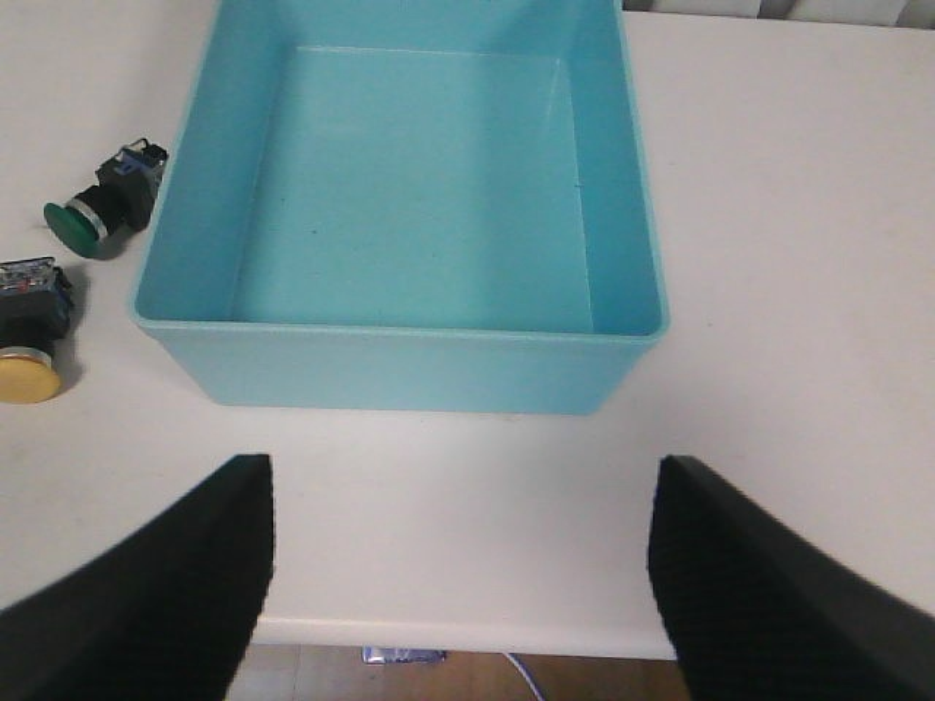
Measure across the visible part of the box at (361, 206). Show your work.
Actual span ≈ 23.4 cm
Edges: (159, 206), (649, 206)
Span in the image = 649 - 159 = 490 px
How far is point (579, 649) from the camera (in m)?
0.351
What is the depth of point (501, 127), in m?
0.508
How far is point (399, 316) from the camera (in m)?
0.428
